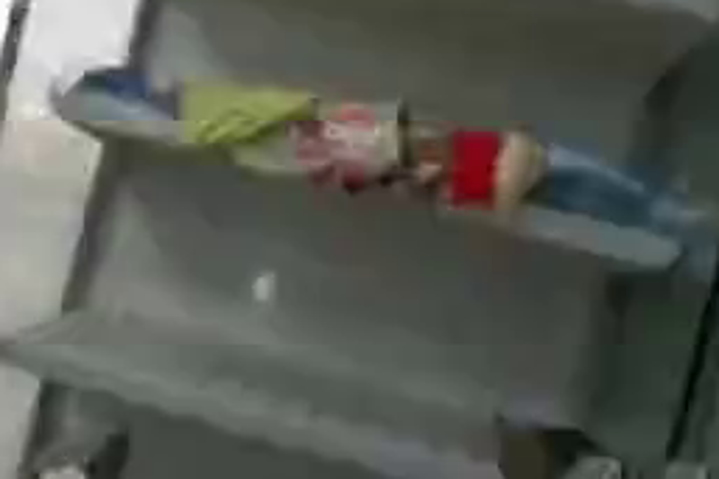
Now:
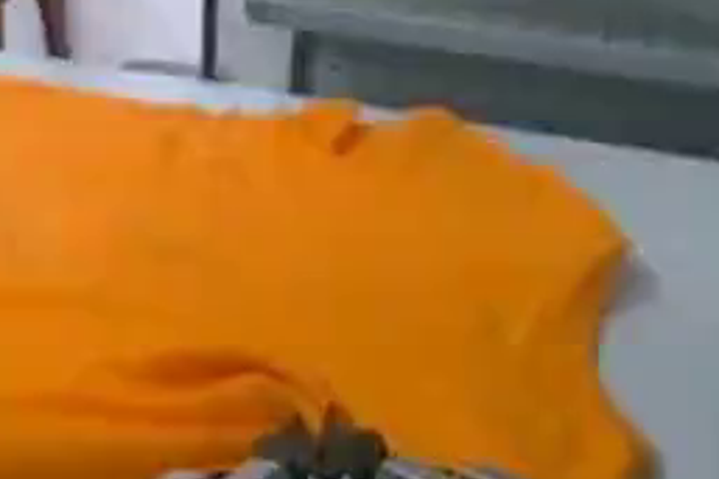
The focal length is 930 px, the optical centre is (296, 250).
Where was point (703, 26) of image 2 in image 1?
[446, 421]
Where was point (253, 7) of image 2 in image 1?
out of view
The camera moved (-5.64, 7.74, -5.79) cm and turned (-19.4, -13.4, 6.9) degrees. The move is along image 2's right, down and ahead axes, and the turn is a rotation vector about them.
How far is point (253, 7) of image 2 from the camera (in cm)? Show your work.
In image 1: out of view, so can't triangulate
Estimated depth ≈ 143.1 cm
